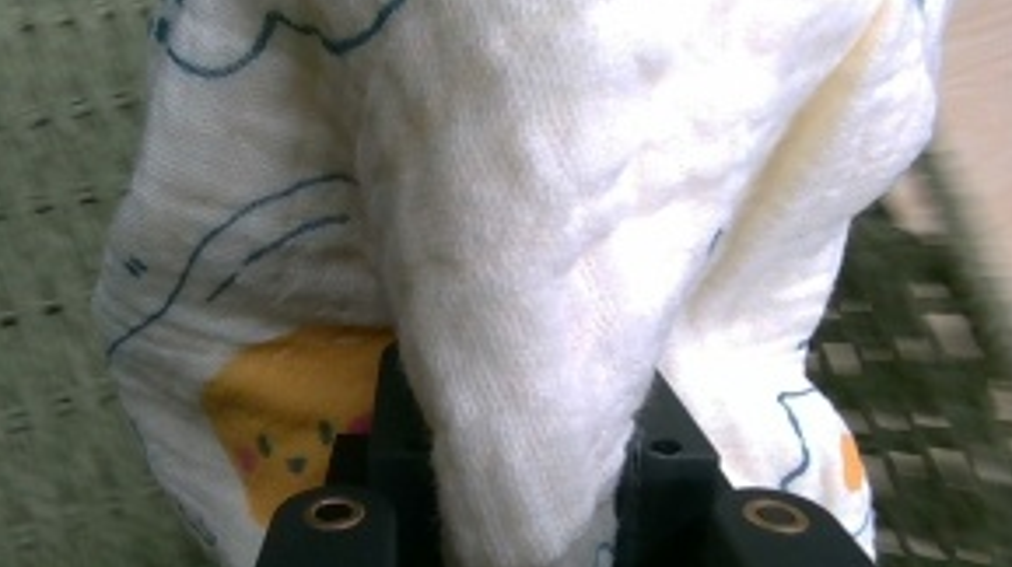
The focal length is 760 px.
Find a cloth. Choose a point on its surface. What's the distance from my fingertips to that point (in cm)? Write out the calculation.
Where the fingertips would meet: pixel (506, 397), depth ≈ 11.4 cm
Cloth: pixel (527, 145), depth ≈ 6.9 cm
Ahead = object depth - fingertip depth = 6.9 - 11.4 = -4.5 cm
Right of the fingertips ≈ -0.2 cm
Down from the fingertips ≈ -2.6 cm
Distance = sqrt(ahead^2 + right^2 + down^2) = sqrt((-4.5)^2 + (-0.2)^2 + (-2.6)^2) = 5.2 cm
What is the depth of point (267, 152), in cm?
8.8
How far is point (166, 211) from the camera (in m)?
0.091
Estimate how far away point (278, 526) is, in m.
0.071
